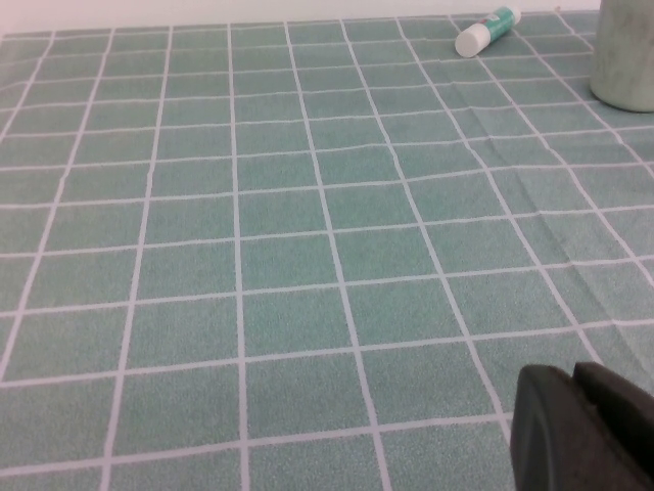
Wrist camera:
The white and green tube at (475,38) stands 19 mm high.
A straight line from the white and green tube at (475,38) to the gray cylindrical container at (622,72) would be 120 mm long.
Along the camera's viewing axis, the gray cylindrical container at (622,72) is 411 mm out.
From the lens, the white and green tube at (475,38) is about 487 mm away.
